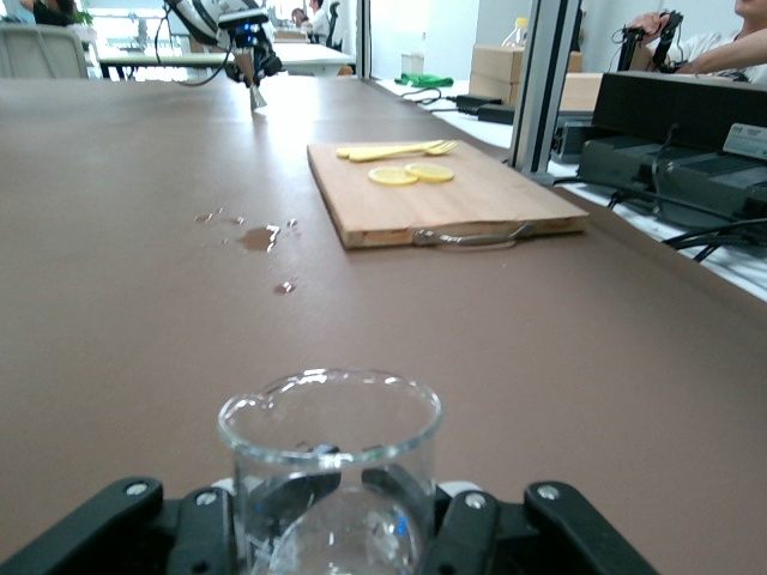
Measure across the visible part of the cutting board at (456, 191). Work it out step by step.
Real span ≈ 24.3 cm
Opposite edges: (324, 196), (545, 188)
Span in the image = √((545 - 324)² + (196 - 188)²) = 221 px
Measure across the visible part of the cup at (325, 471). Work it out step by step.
Real span ≈ 4.7 cm
Opposite edges: (235, 471), (433, 471)
Span in the image = 433 - 235 = 198 px
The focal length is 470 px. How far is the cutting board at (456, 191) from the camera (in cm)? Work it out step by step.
Depth = focal length · real span / span in the image = 470 · 24.3 / 221 = 51.7 cm
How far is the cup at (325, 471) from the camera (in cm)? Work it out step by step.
Depth = focal length · real span / span in the image = 470 · 4.7 / 198 = 11.2 cm
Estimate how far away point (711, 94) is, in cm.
52.0
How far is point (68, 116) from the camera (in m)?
0.902
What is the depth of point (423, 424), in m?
0.133
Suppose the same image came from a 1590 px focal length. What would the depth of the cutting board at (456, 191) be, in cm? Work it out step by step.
Depth = focal length · real span / span in the image = 1590 · 24.3 / 221 = 174.8 cm
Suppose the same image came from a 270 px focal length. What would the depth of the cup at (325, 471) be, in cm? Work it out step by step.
Depth = focal length · real span / span in the image = 270 · 4.7 / 198 = 6.4 cm
